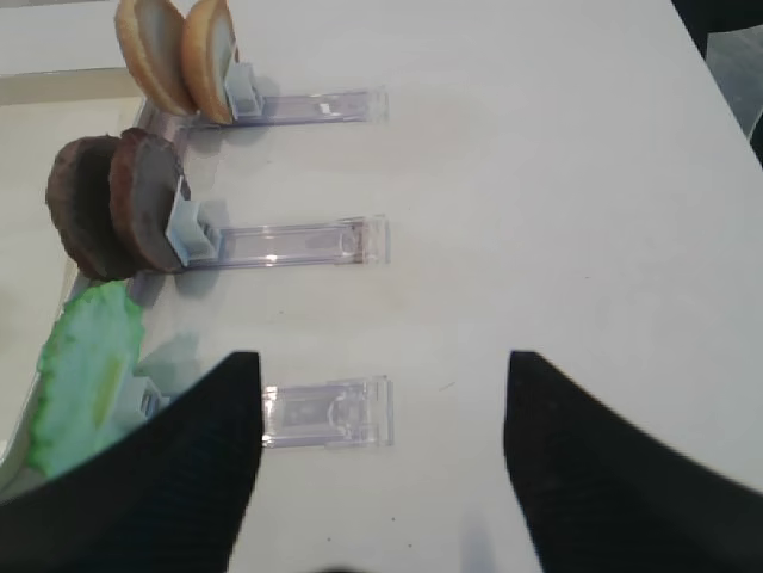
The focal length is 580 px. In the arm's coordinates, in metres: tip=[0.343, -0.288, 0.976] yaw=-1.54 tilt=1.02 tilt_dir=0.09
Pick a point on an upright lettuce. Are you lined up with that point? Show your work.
Upright lettuce: pixel (84, 371)
Where the gripper would land if lowered vertically: (416, 568)
Gap right in the picture ~ -0.146 m
Gap up in the picture ~ 0.067 m
Picture right, in the arm's axes = (cos(yaw), sin(yaw)) = (cos(-1.54), sin(-1.54)) = (0.031, -1.000)
Picture up, in the arm's axes = (-sin(yaw), cos(yaw)) = (1.000, 0.031)
Move = gap right * picture right + gap up * picture up = -0.146 * (0.031, -1.000) + 0.067 * (1.000, 0.031) = (0.062, 0.148) m
Target = tip + move = (0.343, -0.288) + (0.062, 0.148) = (0.405, -0.140) m
Distance to move = sqrt(0.062**2 + 0.148**2) = 0.160 m
Lined up (within 0.02 m)? 0.160 >= 0.02, so no
